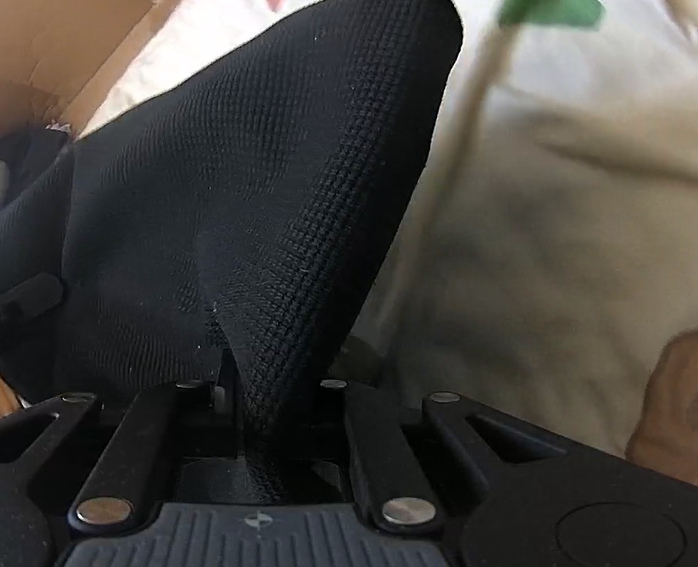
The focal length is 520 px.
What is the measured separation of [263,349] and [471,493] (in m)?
0.049

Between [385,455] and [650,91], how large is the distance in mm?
165

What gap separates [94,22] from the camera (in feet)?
1.720

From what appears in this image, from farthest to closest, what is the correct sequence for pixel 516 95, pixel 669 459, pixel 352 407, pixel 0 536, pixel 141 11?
pixel 141 11, pixel 516 95, pixel 669 459, pixel 352 407, pixel 0 536

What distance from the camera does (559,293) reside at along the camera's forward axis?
186 millimetres

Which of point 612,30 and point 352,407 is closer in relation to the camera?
point 352,407

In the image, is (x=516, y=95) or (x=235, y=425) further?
(x=516, y=95)

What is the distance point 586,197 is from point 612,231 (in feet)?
0.054

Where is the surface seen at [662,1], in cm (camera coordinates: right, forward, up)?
(12.7, 15.0, 10.2)

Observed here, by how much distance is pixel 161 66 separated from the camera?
1.398 ft

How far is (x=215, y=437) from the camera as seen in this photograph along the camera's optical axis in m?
0.092

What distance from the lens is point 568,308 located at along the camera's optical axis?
18.3 cm

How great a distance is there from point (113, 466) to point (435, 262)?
175 mm

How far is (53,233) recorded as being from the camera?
214 mm

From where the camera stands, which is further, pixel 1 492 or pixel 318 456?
pixel 318 456

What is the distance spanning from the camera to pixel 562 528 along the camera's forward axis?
5.9 centimetres

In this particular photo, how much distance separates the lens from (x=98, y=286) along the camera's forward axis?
0.592 ft

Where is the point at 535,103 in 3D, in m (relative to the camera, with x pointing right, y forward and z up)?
(0.078, 0.192, 0.071)

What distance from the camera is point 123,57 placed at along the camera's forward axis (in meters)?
0.553

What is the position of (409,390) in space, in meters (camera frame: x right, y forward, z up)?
(0.027, 0.223, -0.047)

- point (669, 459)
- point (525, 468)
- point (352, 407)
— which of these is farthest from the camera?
point (669, 459)

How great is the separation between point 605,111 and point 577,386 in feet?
0.333

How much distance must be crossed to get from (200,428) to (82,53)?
2.208ft
